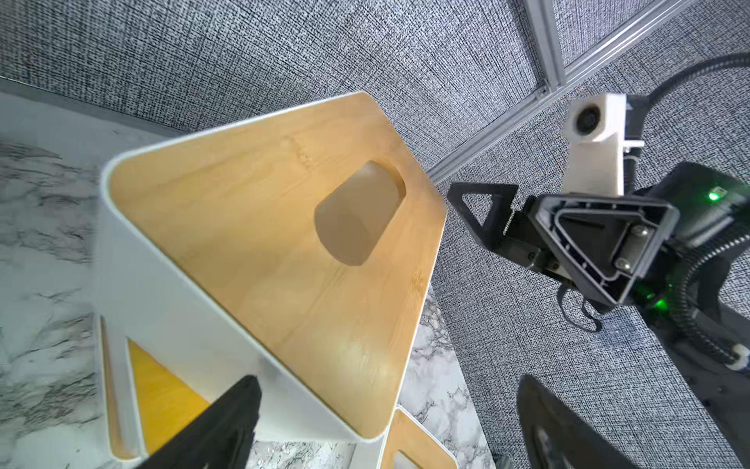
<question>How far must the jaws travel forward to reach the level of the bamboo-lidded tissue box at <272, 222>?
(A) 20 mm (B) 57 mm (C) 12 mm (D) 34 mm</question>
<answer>(D) 34 mm</answer>
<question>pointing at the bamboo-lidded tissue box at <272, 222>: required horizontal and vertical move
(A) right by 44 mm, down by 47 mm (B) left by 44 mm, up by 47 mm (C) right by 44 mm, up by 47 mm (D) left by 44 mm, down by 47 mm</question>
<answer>(B) left by 44 mm, up by 47 mm</answer>
